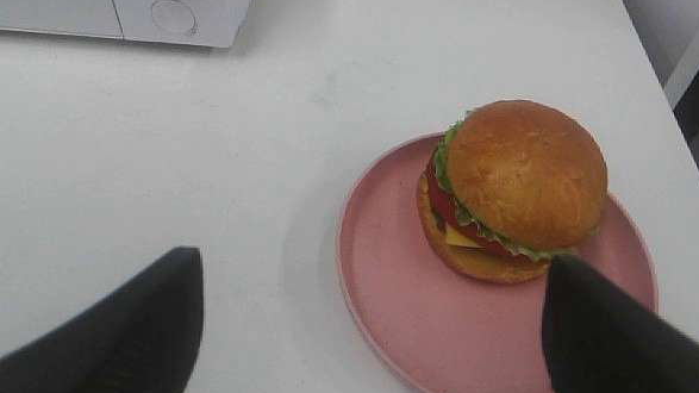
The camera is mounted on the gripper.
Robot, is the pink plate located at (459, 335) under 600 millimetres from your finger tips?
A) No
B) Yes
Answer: B
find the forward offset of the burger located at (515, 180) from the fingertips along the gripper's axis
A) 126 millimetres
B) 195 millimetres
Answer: B
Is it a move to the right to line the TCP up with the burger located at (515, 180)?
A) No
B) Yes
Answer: B
